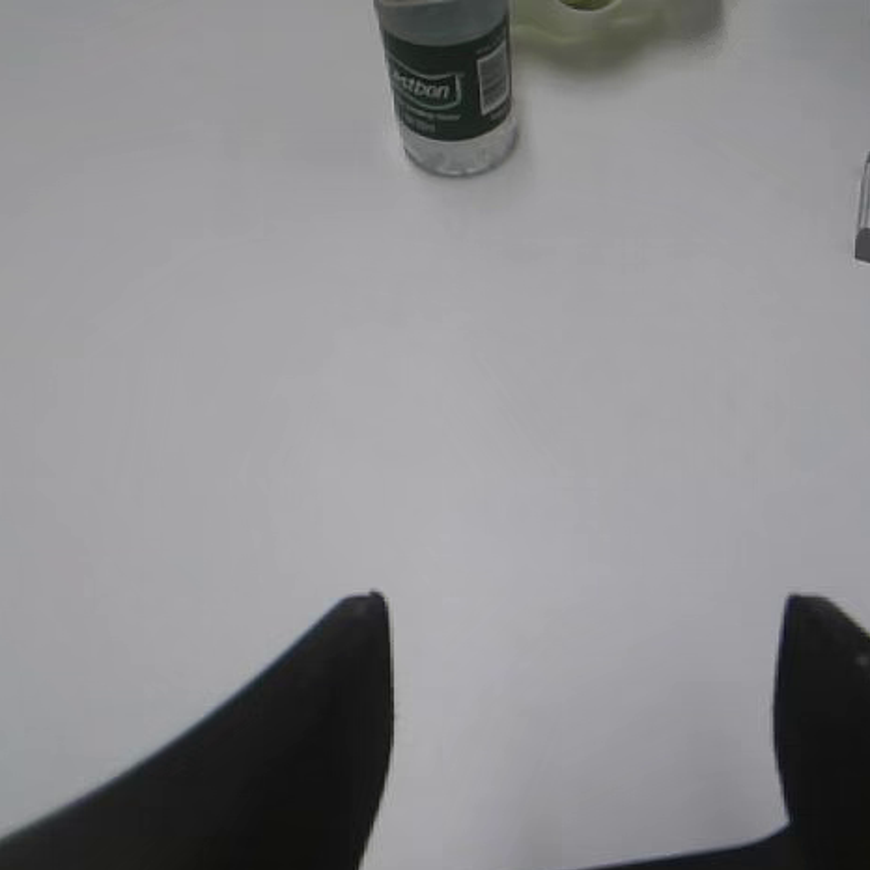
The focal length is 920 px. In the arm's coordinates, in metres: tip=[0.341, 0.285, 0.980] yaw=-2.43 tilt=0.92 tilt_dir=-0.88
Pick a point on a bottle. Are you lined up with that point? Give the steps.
Bottle: pixel (443, 45)
Going straight down, the gripper lands at: (553, 864)
Error right in the picture ≈ -0.053 m
Error up in the picture ≈ 0.310 m
Picture right, in the arm's axes = (cos(yaw), sin(yaw)) = (cos(-2.43), sin(-2.43)) = (-0.757, -0.653)
Picture up, in the arm's axes = (-sin(yaw), cos(yaw)) = (0.653, -0.757)
Move = error right * picture right + error up * picture up = -0.053 * (-0.757, -0.653) + 0.310 * (0.653, -0.757) = (0.243, -0.200) m
Target = tip + move = (0.341, 0.285) + (0.243, -0.200) = (0.584, 0.085) m
Length of the move = sqrt(0.243^2 + (-0.200)^2) = 0.315 m
Lined up (within 0.02 m)? 0.315 >= 0.02, so no
